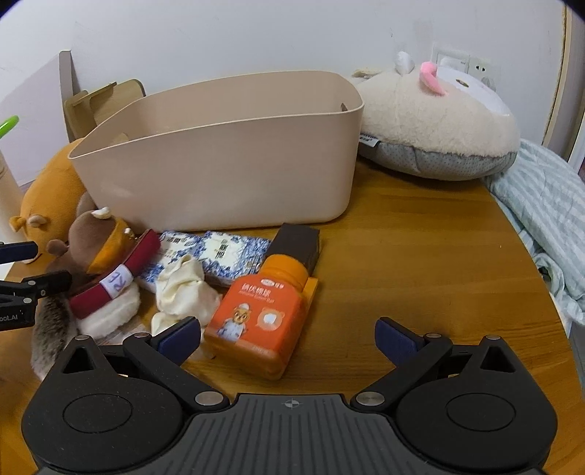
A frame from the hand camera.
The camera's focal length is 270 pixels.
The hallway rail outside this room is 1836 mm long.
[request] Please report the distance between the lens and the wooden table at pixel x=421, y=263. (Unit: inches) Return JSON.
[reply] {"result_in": 9.0}
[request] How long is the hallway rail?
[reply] 1836 mm
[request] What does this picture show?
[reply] A wooden table holds a large white bin, several plush toys, a translucent orange bottle and some small packets, with black gripper fingers at the bottom and left edge.
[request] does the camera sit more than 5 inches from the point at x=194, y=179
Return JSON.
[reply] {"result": true}
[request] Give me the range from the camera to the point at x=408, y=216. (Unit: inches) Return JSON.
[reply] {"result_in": 10.7}
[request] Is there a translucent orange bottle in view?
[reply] Yes, there is.
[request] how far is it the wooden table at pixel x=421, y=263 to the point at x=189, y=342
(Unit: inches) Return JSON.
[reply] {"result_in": 8.0}
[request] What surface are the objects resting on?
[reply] A wooden tabletop.
